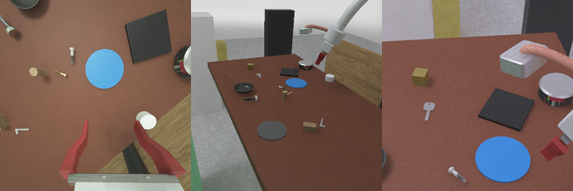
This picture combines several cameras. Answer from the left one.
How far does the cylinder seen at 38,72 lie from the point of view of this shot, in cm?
Its depth is about 20.9 cm.
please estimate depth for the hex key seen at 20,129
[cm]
That's 27.7 cm.
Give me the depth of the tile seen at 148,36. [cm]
20.9 cm, roughly.
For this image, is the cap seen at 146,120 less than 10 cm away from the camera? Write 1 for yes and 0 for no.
0
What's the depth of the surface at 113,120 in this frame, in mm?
I'd estimate 262 mm.
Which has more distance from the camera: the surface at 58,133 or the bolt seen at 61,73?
The surface at 58,133, it's more distant.
